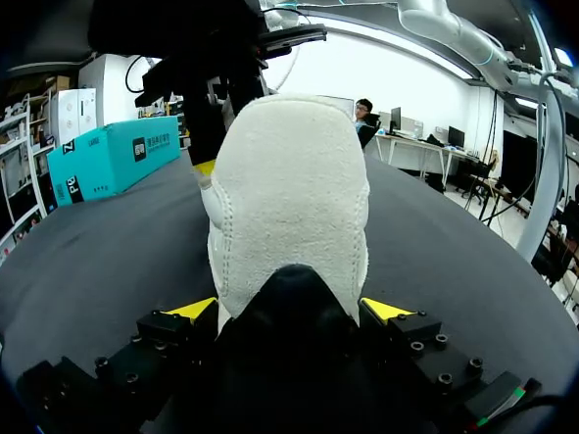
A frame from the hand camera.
Input: Could you work out the distance between point (355,176) and point (371,158), in millimeters?
Output: It's about 626 millimeters.
Input: Estimate the distance from the camera to point (116,195). [millimeters]
Output: About 324 millimeters from the camera.
Input: How far is point (338,93) from me, looking through this camera, in millimeters?
Output: Its depth is about 2765 millimeters.
Input: From the camera, how far is point (371,158), in millimeters?
Output: 620 millimeters from the camera.
Input: Is point (250,225) out past 44 millimeters from the camera?
Output: yep
